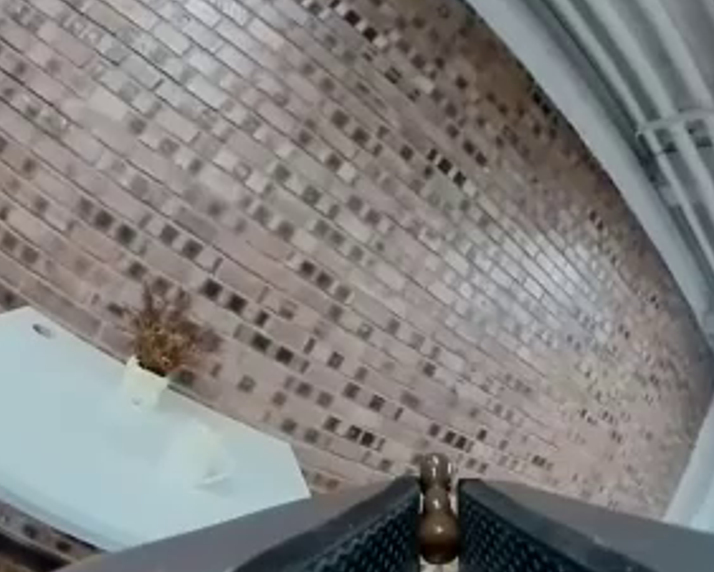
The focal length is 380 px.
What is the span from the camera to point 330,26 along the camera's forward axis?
1067 millimetres

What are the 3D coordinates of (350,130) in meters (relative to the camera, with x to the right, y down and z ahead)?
(-0.027, -0.466, 1.115)

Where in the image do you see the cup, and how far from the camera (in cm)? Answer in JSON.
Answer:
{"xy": [201, 454], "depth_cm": 65.1}

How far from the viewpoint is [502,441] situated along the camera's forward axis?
4.571 feet

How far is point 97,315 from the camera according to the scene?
922 millimetres

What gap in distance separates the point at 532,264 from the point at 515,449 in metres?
0.780

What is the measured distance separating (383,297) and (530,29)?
127.9cm

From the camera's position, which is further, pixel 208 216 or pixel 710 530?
pixel 710 530

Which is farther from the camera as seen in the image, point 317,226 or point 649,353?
point 649,353

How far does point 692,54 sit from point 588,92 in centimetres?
55.1

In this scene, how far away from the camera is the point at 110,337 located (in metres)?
0.936

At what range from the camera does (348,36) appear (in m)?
1.089

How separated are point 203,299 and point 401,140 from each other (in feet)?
2.469

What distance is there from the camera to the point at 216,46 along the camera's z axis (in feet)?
3.178

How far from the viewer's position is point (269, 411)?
1084mm

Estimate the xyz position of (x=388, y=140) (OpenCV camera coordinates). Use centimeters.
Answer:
(9.0, -45.7, 115.9)

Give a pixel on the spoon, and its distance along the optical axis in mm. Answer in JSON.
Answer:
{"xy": [434, 515], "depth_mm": 99}

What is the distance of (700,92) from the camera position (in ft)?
3.309

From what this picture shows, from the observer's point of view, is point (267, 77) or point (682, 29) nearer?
point (267, 77)
